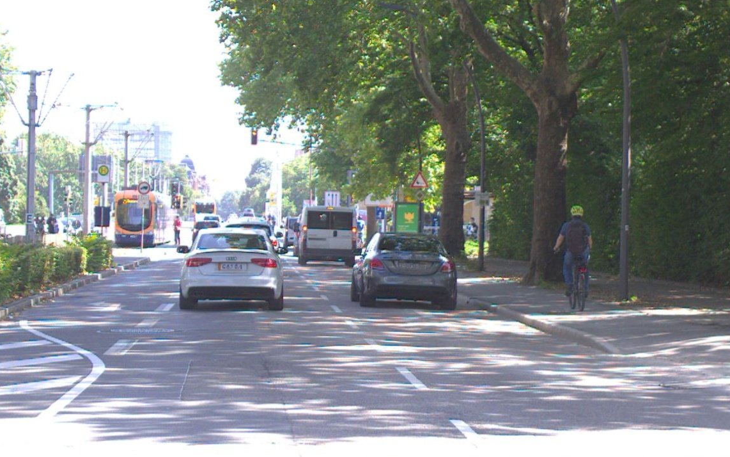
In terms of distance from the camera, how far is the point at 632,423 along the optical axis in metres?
17.7

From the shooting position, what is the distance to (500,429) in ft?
55.5

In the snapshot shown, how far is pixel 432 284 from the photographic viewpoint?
1578 inches

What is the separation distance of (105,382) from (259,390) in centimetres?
172

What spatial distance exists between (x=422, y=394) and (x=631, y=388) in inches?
100

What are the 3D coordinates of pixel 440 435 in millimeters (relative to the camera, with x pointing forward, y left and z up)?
(16135, -553, -1513)

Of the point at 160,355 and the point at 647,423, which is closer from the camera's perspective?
the point at 647,423

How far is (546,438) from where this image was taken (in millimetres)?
16304

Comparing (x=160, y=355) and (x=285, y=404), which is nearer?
(x=285, y=404)

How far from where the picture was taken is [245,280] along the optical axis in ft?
120

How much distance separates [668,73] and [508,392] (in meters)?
25.8

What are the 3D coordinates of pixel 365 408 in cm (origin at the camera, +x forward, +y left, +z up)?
(1828, 0, -149)

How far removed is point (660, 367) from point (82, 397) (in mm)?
7937

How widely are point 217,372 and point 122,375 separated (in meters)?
0.97

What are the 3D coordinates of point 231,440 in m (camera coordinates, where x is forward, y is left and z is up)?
(15.45, 0.95, -1.49)

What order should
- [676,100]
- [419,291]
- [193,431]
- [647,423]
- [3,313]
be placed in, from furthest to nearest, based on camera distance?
[676,100]
[419,291]
[3,313]
[647,423]
[193,431]

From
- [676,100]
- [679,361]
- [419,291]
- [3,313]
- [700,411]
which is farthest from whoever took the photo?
[676,100]

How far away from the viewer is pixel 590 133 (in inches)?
2566

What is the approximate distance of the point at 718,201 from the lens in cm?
5244

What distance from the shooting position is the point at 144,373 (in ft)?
72.3

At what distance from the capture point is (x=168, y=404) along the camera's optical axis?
18446mm

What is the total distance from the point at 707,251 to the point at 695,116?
12.7ft

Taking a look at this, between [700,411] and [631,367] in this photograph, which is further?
[631,367]
